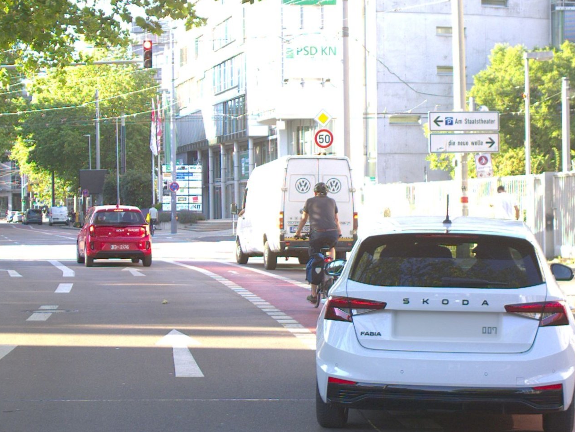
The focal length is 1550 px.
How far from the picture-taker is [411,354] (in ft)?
31.4

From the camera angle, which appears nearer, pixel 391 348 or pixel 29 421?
pixel 391 348

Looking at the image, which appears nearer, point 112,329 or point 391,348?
point 391,348

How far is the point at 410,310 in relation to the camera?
9598 millimetres

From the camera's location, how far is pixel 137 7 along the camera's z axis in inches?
779

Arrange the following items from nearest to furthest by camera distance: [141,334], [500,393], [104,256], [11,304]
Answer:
1. [500,393]
2. [141,334]
3. [11,304]
4. [104,256]

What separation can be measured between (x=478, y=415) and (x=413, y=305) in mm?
770

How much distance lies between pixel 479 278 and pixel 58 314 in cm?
1182

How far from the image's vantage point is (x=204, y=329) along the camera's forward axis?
18.3 m

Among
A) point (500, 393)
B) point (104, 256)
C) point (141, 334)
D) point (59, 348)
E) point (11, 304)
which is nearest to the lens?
point (500, 393)

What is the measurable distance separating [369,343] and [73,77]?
25642 millimetres

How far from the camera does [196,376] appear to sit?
13.4 metres

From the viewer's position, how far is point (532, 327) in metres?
9.55

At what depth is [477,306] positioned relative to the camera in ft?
31.3

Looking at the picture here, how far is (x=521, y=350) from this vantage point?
375 inches

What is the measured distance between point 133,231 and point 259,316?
1719 cm

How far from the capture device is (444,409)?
9335 millimetres

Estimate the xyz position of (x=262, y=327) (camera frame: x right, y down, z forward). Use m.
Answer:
(-0.30, 1.34, 18.70)

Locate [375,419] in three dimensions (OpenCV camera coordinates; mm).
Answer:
(578, 1326, 10212)

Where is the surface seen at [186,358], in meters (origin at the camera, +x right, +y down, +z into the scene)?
(-0.99, 1.38, 15.02)

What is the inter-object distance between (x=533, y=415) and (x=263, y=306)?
1321cm

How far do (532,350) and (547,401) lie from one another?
34 cm
